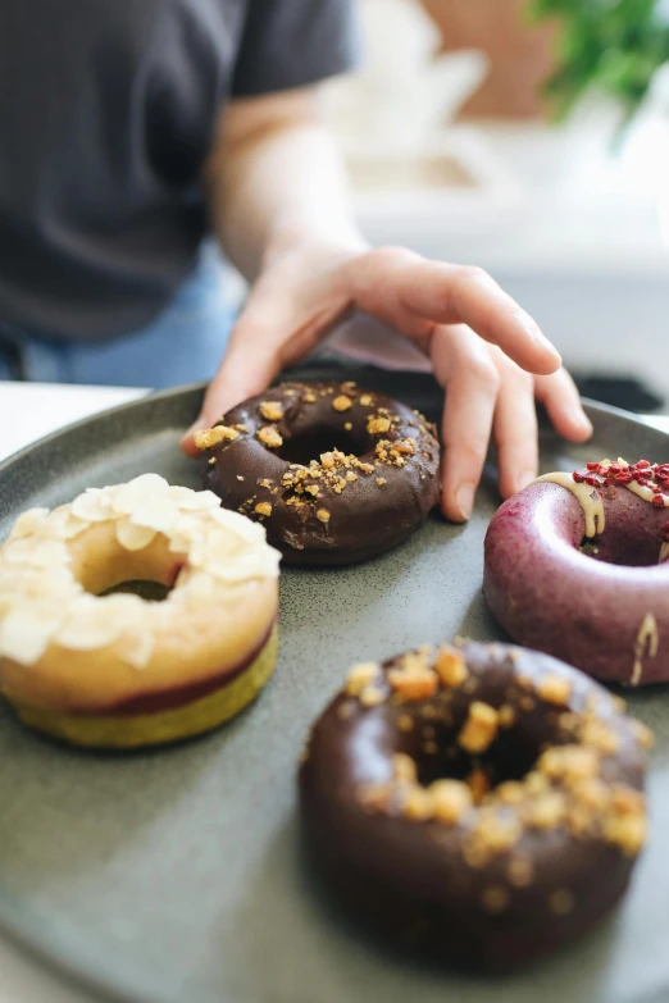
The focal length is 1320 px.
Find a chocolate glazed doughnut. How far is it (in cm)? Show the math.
Location: (474, 801)
Opposite edges: (300, 770), (644, 834)
Span in pixels = √((644 − 300)² + (834 − 770)²) = 350 px
Physical span ≈ 8.4 cm
Distance = focal length × physical span ÷ span in pixels = 1320 × 8.4 ÷ 350 = 31.7 cm
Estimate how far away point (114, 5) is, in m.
0.492
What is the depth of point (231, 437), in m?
0.423
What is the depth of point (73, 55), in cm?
49.4
